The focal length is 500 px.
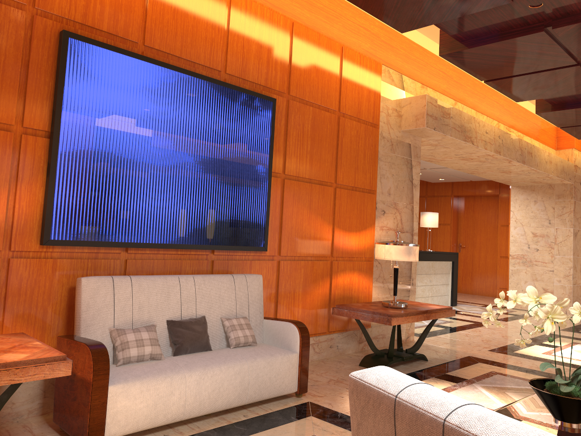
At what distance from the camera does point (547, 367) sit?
2.21 metres

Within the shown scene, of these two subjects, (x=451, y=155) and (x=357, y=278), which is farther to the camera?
(x=451, y=155)

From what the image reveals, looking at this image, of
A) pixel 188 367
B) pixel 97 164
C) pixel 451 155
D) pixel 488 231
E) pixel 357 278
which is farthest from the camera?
pixel 488 231

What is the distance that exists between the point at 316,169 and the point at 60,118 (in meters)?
2.65

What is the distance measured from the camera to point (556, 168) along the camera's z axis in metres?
9.85

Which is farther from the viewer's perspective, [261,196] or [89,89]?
[261,196]

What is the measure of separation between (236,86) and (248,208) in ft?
3.60

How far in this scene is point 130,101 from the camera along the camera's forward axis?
12.3 feet

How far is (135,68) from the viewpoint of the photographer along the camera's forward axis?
3770 mm

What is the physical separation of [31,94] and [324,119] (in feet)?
9.67

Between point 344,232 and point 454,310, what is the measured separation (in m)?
1.48

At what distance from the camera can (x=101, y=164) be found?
11.7 ft

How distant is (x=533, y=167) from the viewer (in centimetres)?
897

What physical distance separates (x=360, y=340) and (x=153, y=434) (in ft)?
10.4

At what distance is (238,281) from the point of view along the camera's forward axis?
4162 millimetres

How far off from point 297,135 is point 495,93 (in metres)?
5.13

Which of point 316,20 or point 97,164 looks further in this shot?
point 316,20

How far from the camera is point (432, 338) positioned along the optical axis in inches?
273

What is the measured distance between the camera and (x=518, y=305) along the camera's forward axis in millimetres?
11184

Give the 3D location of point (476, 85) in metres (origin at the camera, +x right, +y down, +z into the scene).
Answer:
(3.02, -1.82, 8.14)

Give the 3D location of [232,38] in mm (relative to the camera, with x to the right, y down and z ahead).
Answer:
(-516, -1430, 4509)

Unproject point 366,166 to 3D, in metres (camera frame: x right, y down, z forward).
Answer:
(0.89, -0.37, 5.91)

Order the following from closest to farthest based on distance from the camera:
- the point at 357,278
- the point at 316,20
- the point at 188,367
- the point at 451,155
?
1. the point at 188,367
2. the point at 316,20
3. the point at 357,278
4. the point at 451,155
